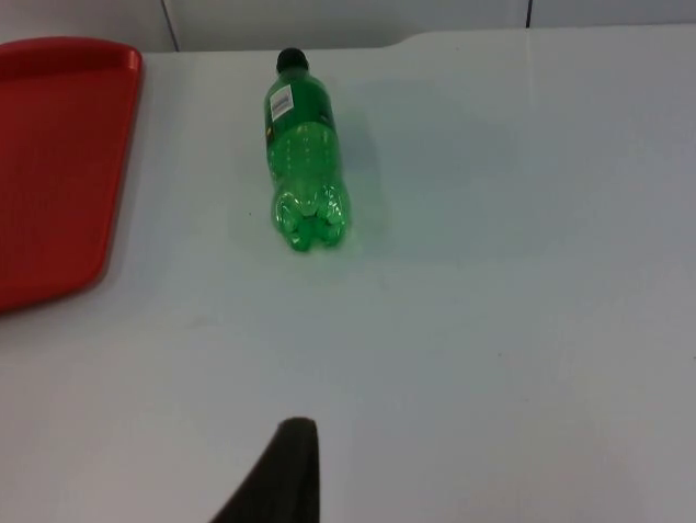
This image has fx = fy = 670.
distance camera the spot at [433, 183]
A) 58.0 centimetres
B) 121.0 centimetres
A)
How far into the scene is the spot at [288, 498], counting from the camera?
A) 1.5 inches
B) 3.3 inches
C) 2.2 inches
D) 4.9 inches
B)
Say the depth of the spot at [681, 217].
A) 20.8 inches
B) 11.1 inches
A)
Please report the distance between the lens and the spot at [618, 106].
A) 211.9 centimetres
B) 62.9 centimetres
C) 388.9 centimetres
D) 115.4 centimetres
B)
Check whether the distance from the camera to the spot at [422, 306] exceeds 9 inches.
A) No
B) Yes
B)
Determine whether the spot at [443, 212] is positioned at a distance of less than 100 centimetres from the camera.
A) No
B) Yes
B)
